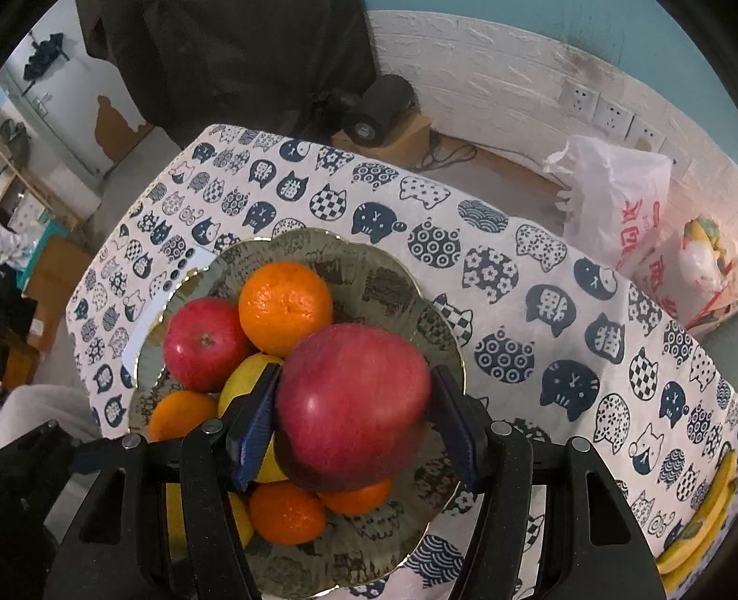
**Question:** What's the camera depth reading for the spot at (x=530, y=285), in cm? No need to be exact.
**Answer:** 18

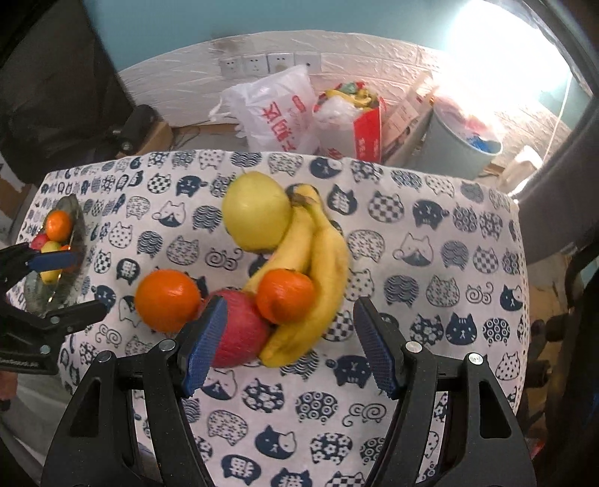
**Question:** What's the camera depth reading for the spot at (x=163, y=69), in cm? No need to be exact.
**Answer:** 60

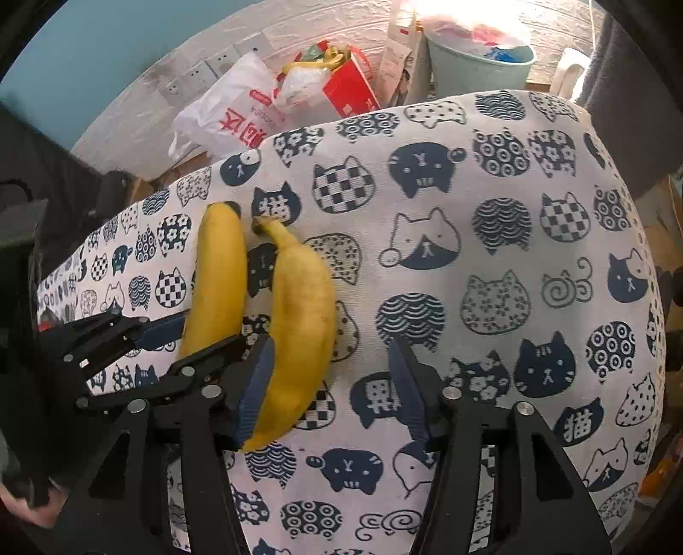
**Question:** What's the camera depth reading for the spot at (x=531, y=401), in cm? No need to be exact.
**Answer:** 10

